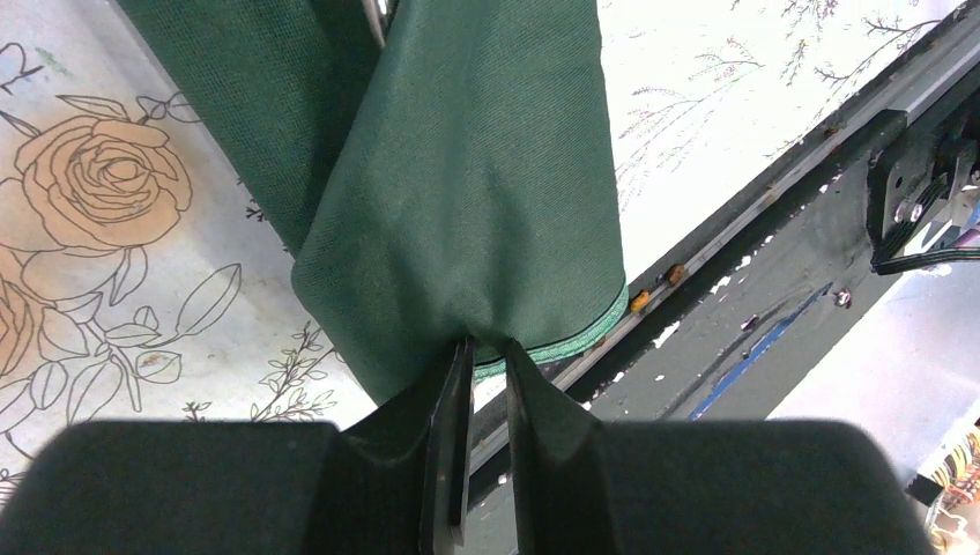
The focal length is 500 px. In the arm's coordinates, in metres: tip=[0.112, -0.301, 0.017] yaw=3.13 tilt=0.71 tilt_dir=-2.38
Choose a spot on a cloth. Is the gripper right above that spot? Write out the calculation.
Cloth: at (420, 155)
Spot straight below the gripper: (471, 334)
Gap right in the image ≈ -0.022 m
Gap up in the image ≈ 0.059 m
Image right, in the arm's axes = (cos(yaw), sin(yaw)) = (cos(3.13), sin(3.13)) = (-1.000, 0.012)
Image up, in the arm's axes = (-sin(yaw), cos(yaw)) = (-0.012, -1.000)
Move = gap right × image right + gap up × image up = -0.022 × (-1.000, 0.012) + 0.059 × (-0.012, -1.000) = (0.021, -0.059) m
Target = tip + move = (0.112, -0.301) + (0.021, -0.059) = (0.133, -0.360) m
Length of the move = √(0.021² + (-0.059)²) = 0.063 m
Lined up (within 0.02 m)? 0.063 ≥ 0.02, so no
